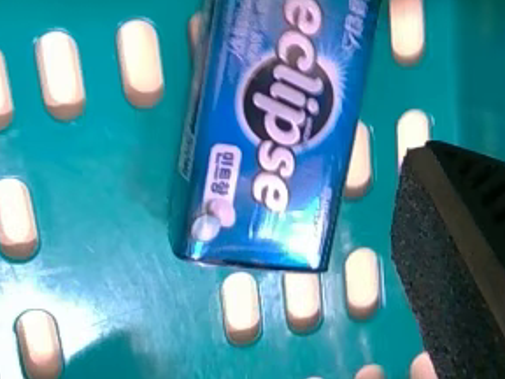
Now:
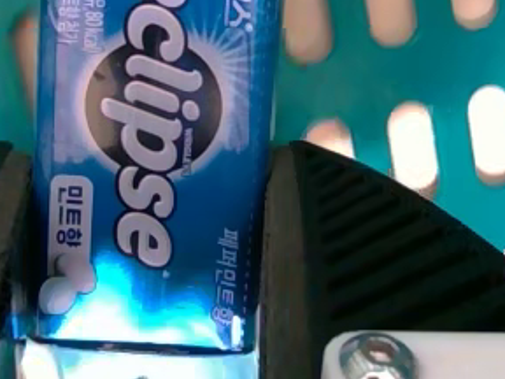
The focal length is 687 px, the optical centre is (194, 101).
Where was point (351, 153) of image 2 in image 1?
hidden
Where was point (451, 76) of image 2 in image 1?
[386, 102]
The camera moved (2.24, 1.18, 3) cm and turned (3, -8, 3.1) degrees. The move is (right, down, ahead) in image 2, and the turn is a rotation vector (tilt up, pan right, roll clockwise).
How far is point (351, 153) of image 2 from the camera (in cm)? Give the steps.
Match in image 1: hidden, so can't triangulate
Estimated depth ≈ 14.9 cm
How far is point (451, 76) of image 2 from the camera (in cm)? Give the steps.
Match in image 1: (386, 102)
Lens distortion: small
Without the rotation = (386, 102) rotated by (-3, 8, -3.1) degrees = (495, 125)
Disparity in y = 125 - 76 = 49 px
Pixels from centre = 125 - 101 = 24 px
Depth = (focal length * move down - pixels from centre * move ahead) / disparity = (687 * 1.18 - 24 * 3) / 49 = (810.66 - 72) / 49 = 738.66 / 49 = 15.1 cm
